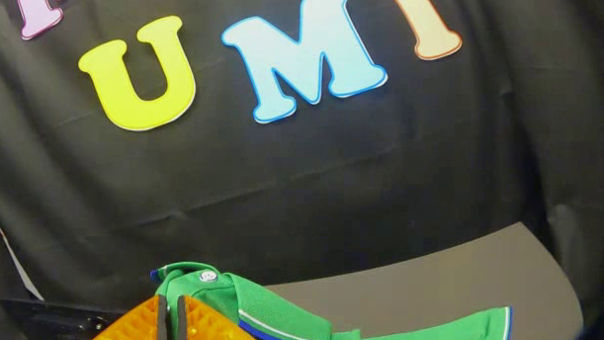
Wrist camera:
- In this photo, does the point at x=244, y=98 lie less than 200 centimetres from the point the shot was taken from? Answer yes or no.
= Yes.
